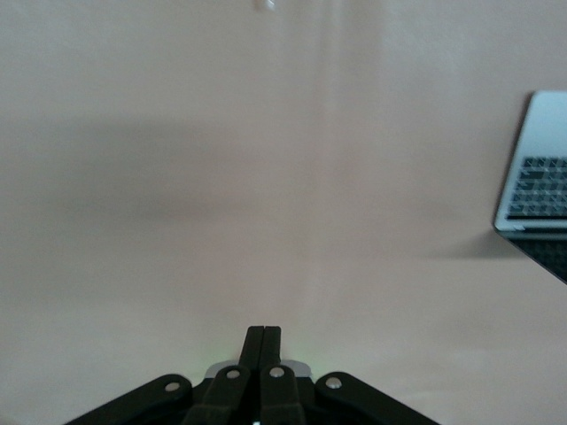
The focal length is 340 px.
[request] Guess how far the surface at <531, 390> is from the lens. I need it in centimeters. Round it.
[reply] about 71 centimetres
[request] Does the surface at <40, 113> appear closer to the camera than the surface at <535, 282> in this picture? Yes or no?
[reply] yes
[request] Give me the range from the camera to the surface at <536, 124>. I need it in centimeters. Round it.
[reply] about 48 centimetres
[request] If I'm looking through this camera, how far away is the surface at <0, 138> in centimeters? Round it.
[reply] about 47 centimetres
